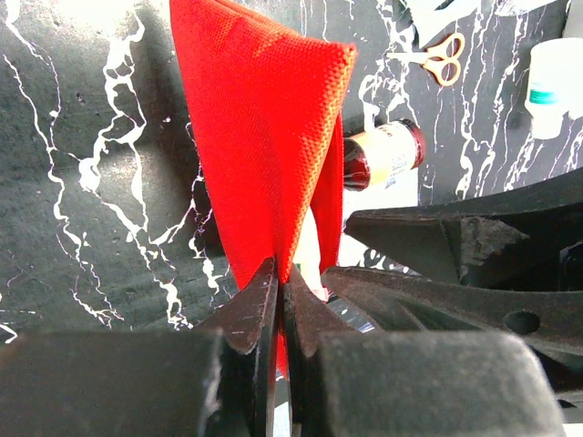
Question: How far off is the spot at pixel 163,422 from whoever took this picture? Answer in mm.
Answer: That's 29 mm.

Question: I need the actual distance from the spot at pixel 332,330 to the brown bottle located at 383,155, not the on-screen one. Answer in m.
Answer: About 0.218 m.

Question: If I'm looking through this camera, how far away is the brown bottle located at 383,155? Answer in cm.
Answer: About 27.2 cm.

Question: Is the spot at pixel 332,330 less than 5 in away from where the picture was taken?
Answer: Yes.

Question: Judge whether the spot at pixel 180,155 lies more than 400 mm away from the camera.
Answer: No.

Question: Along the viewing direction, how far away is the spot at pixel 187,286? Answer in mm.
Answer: 281 mm from the camera.

